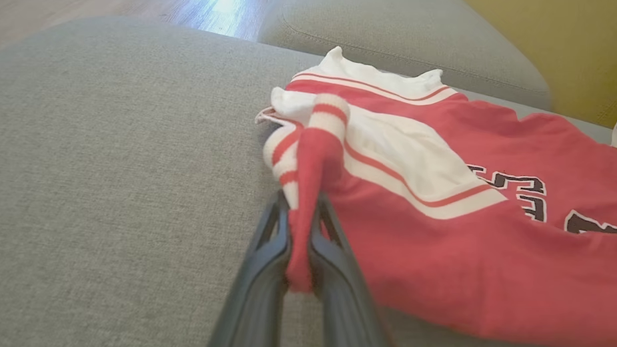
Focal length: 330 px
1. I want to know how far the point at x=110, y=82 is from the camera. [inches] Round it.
Roughly 10in from the viewpoint.
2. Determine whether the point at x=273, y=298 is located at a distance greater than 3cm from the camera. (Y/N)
Y
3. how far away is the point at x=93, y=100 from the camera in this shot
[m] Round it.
Depth: 0.22m.
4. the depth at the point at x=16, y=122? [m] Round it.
Roughly 0.19m from the viewpoint.
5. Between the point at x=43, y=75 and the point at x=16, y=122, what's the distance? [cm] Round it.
approx 6cm
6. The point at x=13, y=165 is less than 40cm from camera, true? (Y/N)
Y
